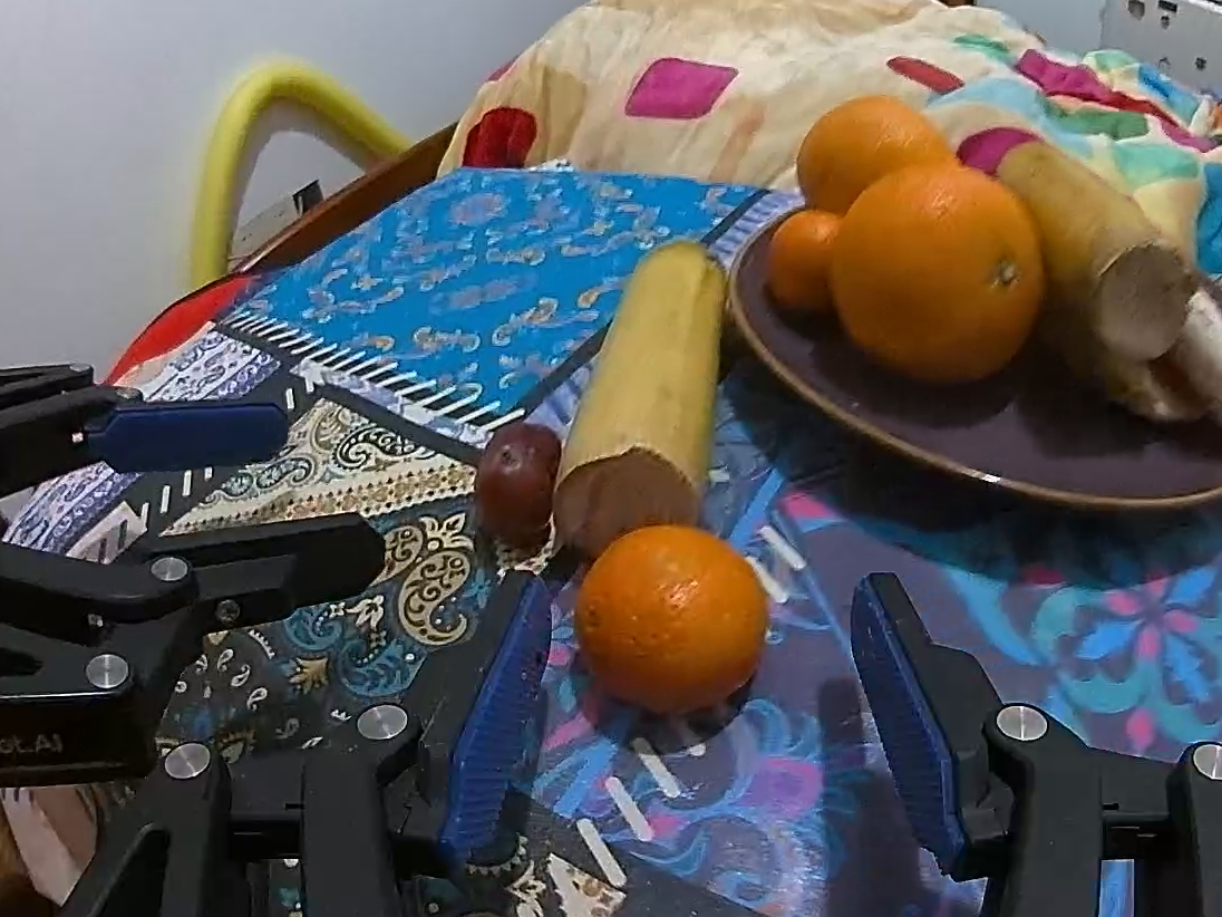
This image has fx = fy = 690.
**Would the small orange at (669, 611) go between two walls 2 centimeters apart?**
Nope.

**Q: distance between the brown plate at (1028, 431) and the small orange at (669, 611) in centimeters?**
~11.8 centimeters.

